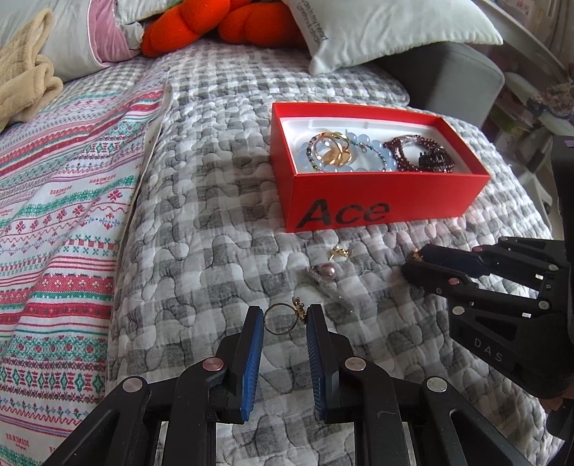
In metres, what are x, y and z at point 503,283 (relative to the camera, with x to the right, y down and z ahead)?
(0.200, 0.040, 0.184)

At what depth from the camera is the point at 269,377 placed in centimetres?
13.5

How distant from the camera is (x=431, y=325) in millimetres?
162

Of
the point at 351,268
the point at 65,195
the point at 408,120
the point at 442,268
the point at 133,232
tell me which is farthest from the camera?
the point at 65,195

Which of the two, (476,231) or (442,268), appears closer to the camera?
(442,268)

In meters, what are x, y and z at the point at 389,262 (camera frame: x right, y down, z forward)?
(0.076, 0.016, 0.190)

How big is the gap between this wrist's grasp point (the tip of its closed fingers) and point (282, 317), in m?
0.029

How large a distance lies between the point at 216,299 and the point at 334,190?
0.102 m

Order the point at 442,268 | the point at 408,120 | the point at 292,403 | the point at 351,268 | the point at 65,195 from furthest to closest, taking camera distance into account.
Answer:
1. the point at 65,195
2. the point at 408,120
3. the point at 351,268
4. the point at 442,268
5. the point at 292,403

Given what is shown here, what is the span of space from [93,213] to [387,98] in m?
0.481

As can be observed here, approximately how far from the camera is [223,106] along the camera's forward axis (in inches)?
11.86

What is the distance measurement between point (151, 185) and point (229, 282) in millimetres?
136

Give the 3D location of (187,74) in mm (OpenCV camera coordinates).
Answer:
(-181, -301, 384)

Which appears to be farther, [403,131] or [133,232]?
[403,131]

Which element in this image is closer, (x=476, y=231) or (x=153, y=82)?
(x=476, y=231)

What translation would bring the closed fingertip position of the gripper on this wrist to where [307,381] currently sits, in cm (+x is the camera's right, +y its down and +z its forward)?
(1.1, 4.5, 0.4)

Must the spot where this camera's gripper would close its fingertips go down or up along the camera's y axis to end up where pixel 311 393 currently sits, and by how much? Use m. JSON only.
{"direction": "down", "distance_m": 0.050}

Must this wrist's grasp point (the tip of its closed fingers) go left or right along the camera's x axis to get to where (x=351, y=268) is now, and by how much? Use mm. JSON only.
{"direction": "right", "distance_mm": 45}

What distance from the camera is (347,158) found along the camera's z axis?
188mm

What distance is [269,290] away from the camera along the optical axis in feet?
0.552

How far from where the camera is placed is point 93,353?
171 millimetres

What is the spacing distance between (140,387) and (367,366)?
0.234 ft

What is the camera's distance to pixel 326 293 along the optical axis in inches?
6.69

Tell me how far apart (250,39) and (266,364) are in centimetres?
65.7

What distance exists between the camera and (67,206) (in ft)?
0.788

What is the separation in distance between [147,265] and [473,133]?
0.493 meters

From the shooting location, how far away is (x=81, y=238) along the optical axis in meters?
0.210
